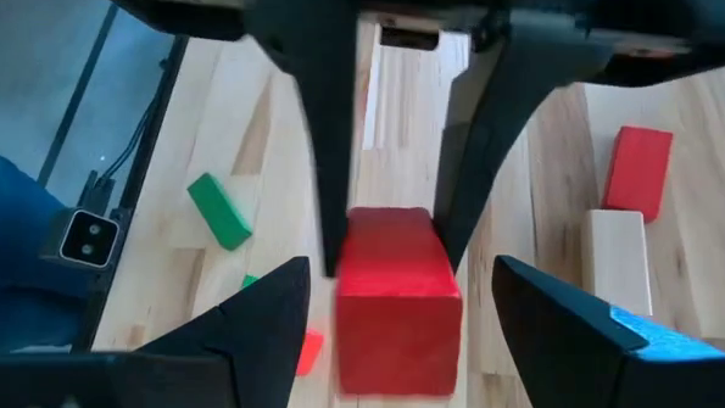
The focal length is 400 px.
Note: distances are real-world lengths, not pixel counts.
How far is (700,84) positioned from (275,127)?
1.112 feet

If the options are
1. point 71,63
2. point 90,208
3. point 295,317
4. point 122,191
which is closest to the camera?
point 295,317

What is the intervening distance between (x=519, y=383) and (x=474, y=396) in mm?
29

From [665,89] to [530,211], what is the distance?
0.447 ft

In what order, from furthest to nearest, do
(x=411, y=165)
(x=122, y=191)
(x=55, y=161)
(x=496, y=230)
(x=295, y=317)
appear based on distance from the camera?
(x=55, y=161) → (x=122, y=191) → (x=411, y=165) → (x=496, y=230) → (x=295, y=317)

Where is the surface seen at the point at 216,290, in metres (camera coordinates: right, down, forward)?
(-0.120, 0.071, 0.327)

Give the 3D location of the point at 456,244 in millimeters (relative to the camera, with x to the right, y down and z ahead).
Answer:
(29, 12, 121)

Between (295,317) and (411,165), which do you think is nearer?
(295,317)

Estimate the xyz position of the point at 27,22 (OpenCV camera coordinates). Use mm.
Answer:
(-1974, -1070, 2342)

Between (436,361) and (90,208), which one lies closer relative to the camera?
(436,361)

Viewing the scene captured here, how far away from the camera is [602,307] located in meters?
0.074

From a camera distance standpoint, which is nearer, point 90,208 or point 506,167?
point 506,167

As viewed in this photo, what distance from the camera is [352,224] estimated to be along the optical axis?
0.425 feet

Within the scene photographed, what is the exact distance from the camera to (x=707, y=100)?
0.274 m

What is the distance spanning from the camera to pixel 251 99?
39.6cm

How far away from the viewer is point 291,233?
32.7 centimetres

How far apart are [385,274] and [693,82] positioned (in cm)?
31.7

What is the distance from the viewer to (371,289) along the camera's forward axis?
0.092 metres

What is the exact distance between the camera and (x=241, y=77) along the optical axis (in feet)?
1.352

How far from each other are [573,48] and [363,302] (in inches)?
3.18

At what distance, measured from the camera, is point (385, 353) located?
9.5 cm

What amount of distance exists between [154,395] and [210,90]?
42.5cm

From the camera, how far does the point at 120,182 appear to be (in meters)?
0.394
